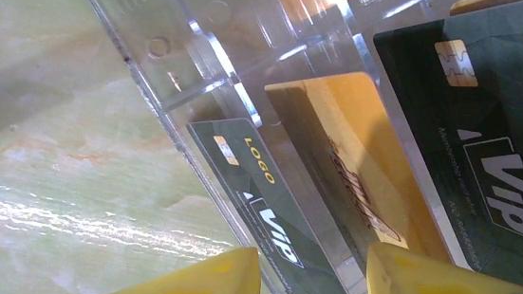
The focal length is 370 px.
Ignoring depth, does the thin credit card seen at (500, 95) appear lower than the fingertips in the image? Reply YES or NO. NO
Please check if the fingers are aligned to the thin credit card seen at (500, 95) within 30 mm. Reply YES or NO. NO
